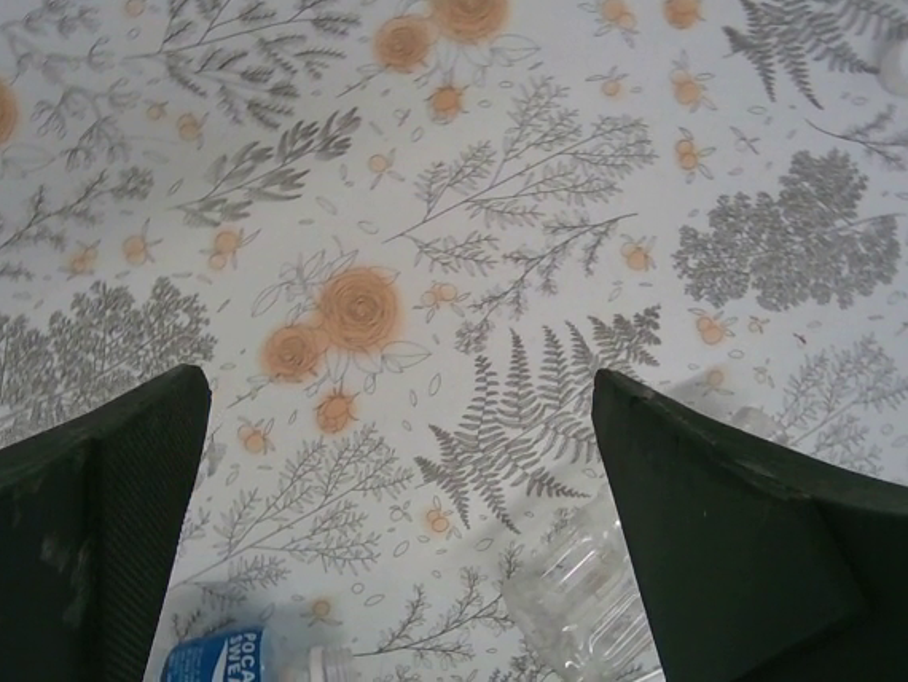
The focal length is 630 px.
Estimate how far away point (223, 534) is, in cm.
33.3
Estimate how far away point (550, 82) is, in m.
0.334
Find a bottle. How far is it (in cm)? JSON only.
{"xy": [236, 654], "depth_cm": 29.9}
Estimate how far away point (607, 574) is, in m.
0.346
